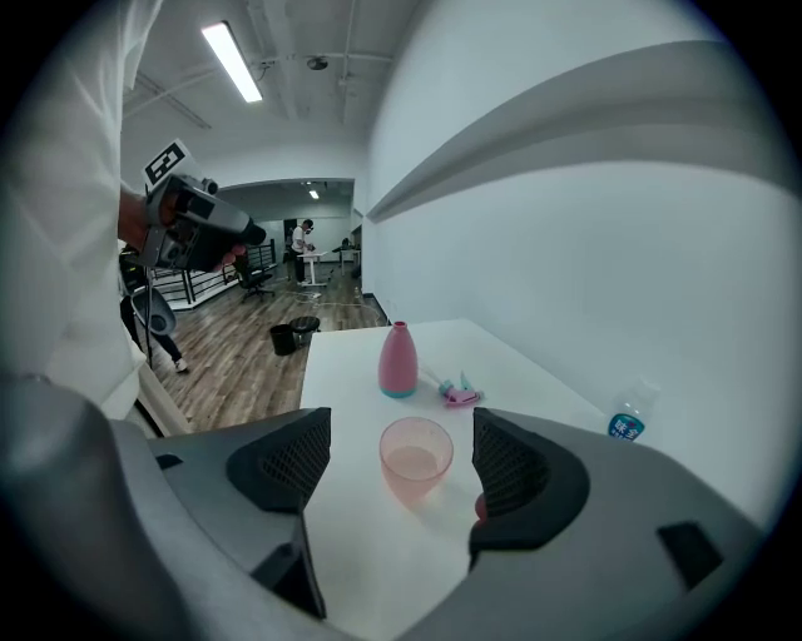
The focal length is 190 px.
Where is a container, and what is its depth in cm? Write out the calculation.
Position in the image: (397, 359)
Opposite edges: (380, 359), (416, 359)
Span in pixels = 416 - 380 = 36 px
Physical span: about 6.9 cm
Depth = focal length * physical span / span in pixels = 190 * 6.9 / 36 = 36.4 cm
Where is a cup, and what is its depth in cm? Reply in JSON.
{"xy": [416, 457], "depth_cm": 21.6}
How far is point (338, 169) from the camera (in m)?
2.637
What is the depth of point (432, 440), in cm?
20.6
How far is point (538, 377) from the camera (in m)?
0.415
